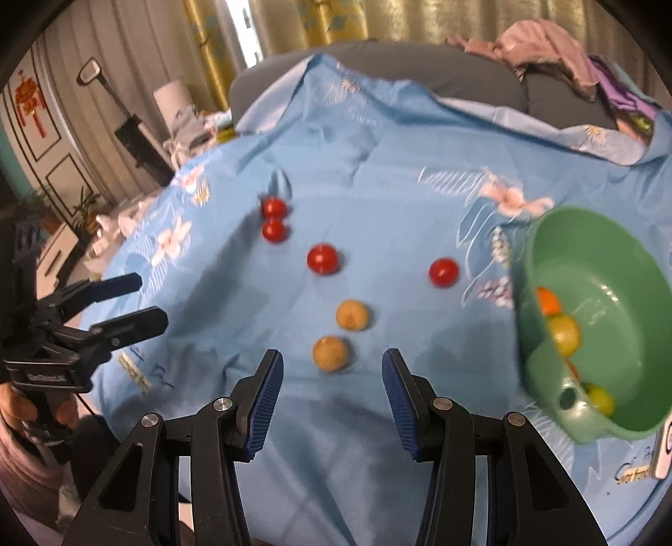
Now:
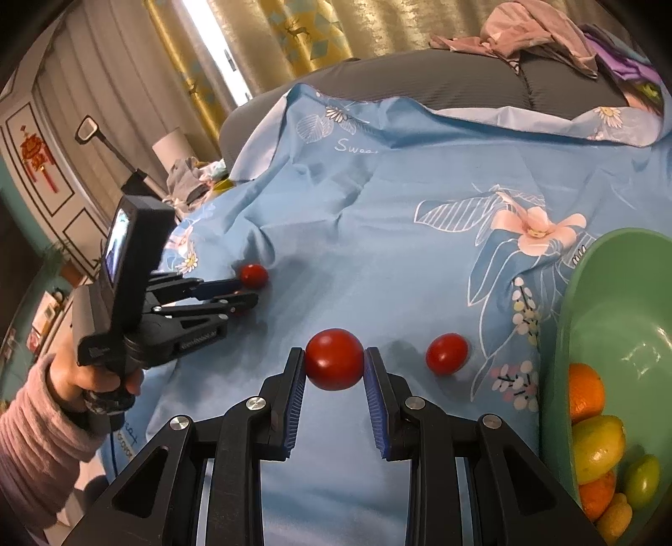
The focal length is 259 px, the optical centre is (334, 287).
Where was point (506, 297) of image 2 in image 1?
[487, 240]
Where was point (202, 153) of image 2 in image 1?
[201, 103]
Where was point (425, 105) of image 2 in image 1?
[433, 92]
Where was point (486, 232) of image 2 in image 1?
[474, 197]
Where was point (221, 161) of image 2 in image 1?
[228, 112]
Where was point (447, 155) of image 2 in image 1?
[445, 137]
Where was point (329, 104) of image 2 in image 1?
[346, 76]
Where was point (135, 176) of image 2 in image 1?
[129, 121]
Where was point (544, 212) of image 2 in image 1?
[520, 193]
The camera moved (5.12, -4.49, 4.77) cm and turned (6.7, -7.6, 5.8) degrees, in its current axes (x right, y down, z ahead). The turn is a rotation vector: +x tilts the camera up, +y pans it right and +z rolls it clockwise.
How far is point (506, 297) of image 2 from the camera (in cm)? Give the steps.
Same point in image 1: (487, 240)
Lens distortion: too large to triangulate
Depth ≈ 15.2 cm
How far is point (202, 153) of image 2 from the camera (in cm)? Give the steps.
Same point in image 1: (201, 103)
Lens distortion: too large to triangulate
Depth ≈ 104.9 cm
